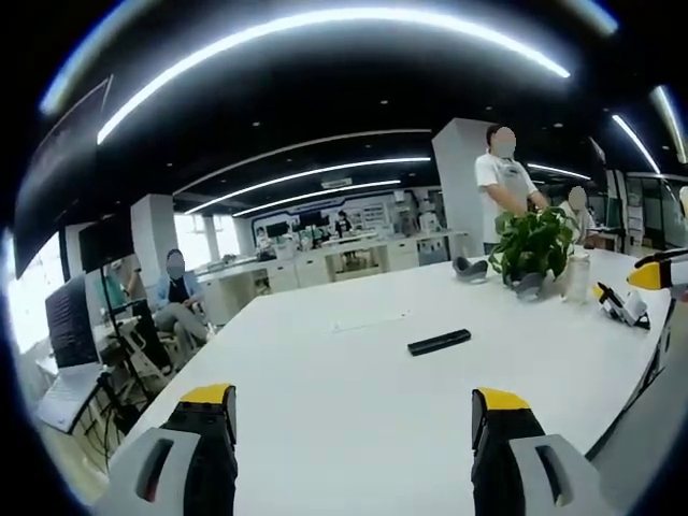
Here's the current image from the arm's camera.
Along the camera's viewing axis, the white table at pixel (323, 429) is 29 centimeters out.
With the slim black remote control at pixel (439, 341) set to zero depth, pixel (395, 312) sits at 22 centimeters.
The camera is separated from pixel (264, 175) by 398 centimeters.
